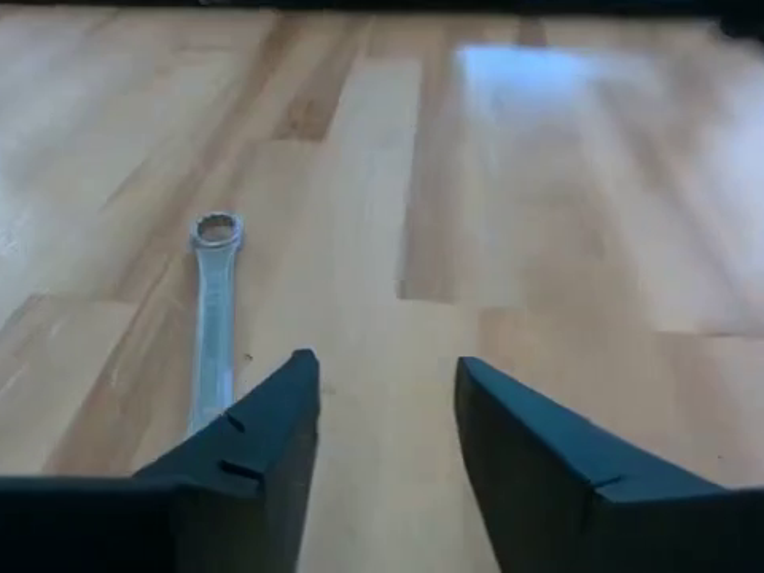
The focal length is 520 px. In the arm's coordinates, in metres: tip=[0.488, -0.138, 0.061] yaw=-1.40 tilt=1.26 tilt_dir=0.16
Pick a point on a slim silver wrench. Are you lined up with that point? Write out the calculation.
Slim silver wrench: at (217, 229)
Where the gripper would land if lowered straight down: (376, 499)
Gap right in the picture ≈ -0.063 m
Gap up in the picture ≈ 0.117 m
Picture right, in the arm's axes = (cos(yaw), sin(yaw)) = (cos(-1.40), sin(-1.40)) = (0.170, -0.985)
Picture up, in the arm's axes = (-sin(yaw), cos(yaw)) = (0.985, 0.170)
Move = gap right · picture right + gap up · picture up = -0.063 · (0.170, -0.985) + 0.117 · (0.985, 0.170) = (0.105, 0.082) m
Goal = tip + move = (0.488, -0.138) + (0.105, 0.082) = (0.593, -0.056) m
Length of the move = √(0.105² + 0.082²) = 0.133 m
Lined up (within 0.02 m)? 0.133 ≥ 0.02, so no
